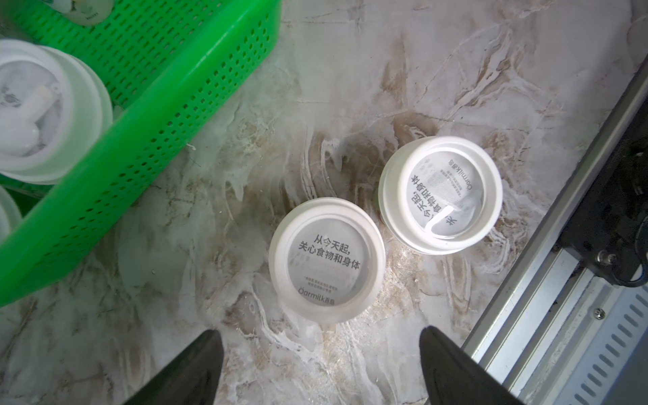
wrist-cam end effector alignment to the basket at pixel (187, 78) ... 0.063 m left, 0.091 m up.
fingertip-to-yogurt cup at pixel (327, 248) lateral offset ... 0.004 m right.
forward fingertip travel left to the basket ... 0.060 m.
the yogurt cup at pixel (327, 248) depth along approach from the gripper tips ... 0.050 m.
